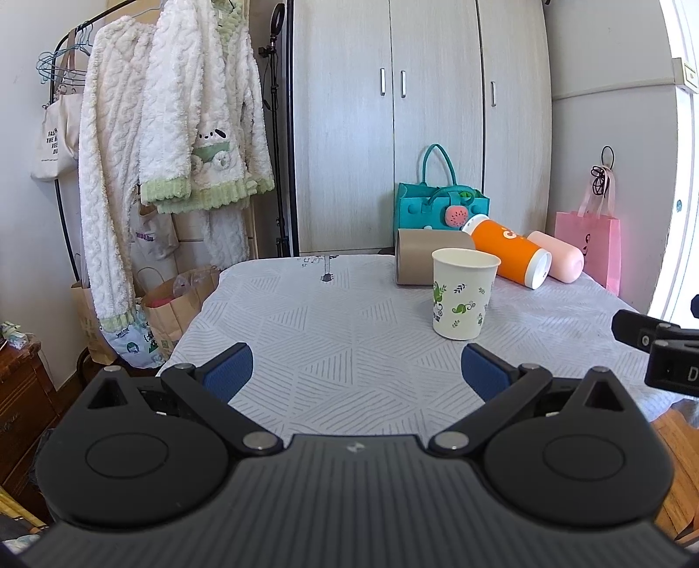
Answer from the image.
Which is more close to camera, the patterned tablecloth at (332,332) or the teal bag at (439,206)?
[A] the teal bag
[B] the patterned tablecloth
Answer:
B
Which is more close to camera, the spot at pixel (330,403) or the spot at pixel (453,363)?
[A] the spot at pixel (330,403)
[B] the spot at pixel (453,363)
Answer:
A
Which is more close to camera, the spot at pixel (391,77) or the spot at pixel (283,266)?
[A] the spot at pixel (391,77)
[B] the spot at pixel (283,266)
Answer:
B
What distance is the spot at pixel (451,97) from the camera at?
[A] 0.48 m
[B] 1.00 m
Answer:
B
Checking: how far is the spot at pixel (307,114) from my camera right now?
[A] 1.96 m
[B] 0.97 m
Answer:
B
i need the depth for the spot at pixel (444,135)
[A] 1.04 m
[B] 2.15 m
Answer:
A
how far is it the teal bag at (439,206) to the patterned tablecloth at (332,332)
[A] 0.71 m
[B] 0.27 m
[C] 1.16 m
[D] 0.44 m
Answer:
A
